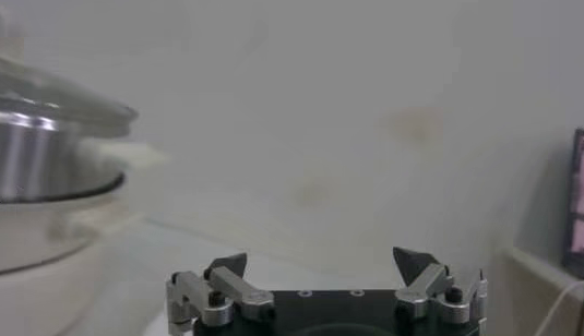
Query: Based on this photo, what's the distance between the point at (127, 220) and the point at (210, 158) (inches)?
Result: 14.1in
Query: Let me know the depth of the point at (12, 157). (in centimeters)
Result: 25.1cm
